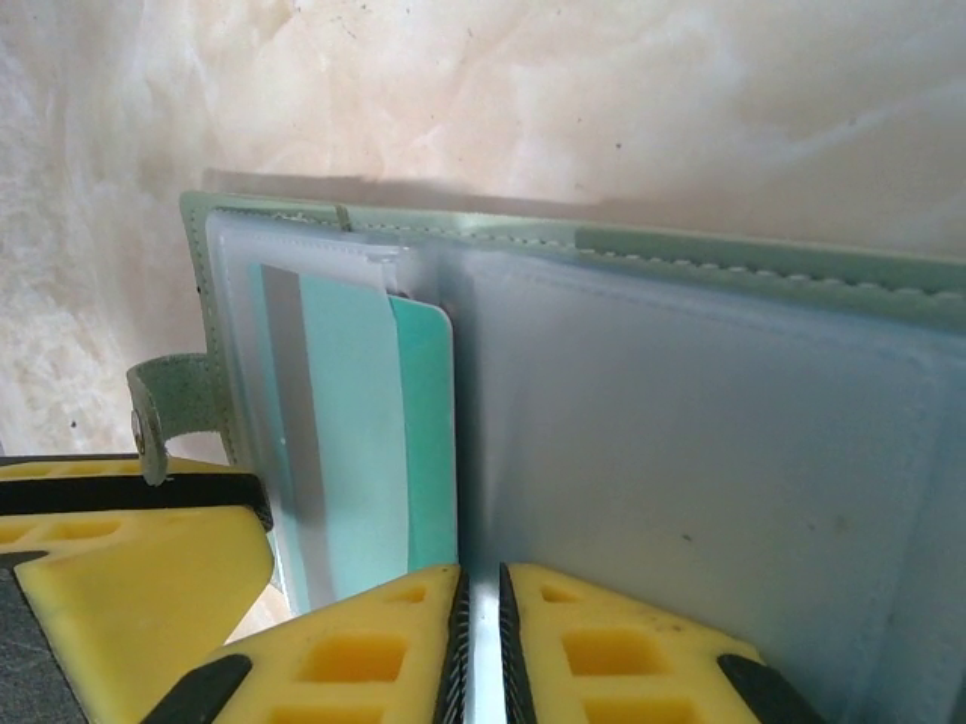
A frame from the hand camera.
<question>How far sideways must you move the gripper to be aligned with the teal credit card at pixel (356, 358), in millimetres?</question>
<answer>left by 21 mm</answer>
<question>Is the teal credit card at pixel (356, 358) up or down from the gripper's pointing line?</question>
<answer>up</answer>
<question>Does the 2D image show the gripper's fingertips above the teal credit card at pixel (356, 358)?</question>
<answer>no</answer>
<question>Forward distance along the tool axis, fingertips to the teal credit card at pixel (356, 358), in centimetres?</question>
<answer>2.1 cm</answer>
